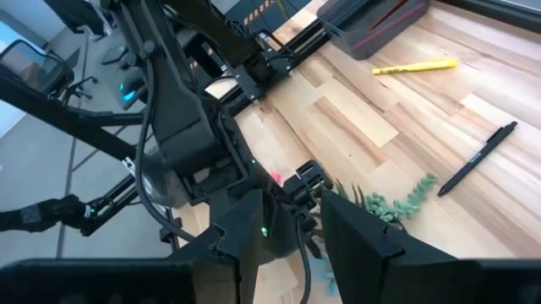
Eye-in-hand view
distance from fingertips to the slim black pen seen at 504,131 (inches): 17
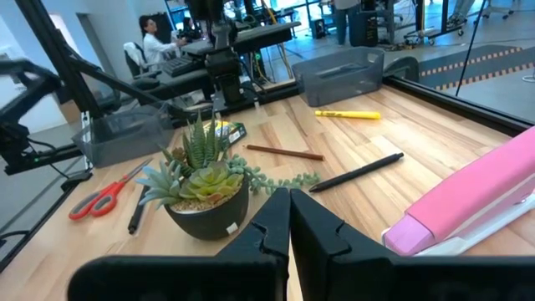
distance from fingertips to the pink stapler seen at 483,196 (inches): 8
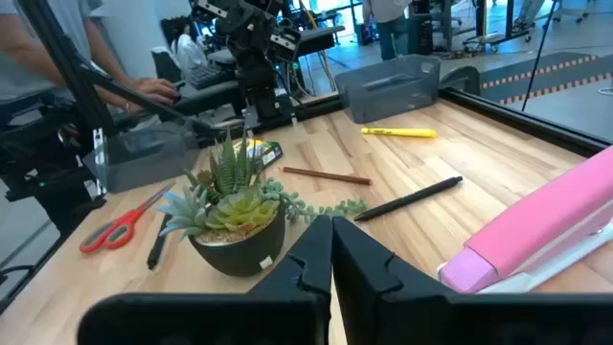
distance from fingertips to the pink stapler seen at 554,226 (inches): 8
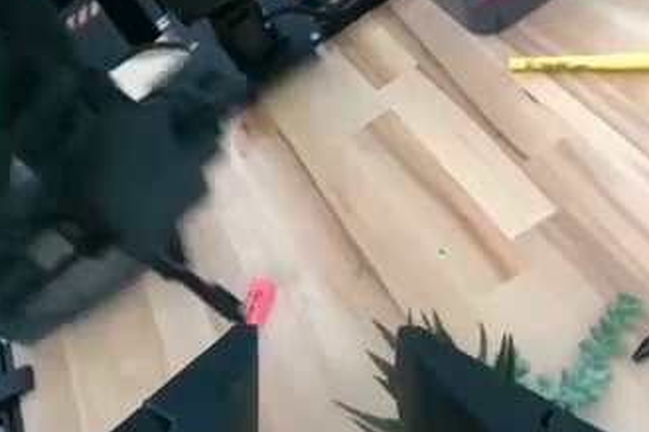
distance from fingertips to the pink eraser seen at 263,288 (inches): 17
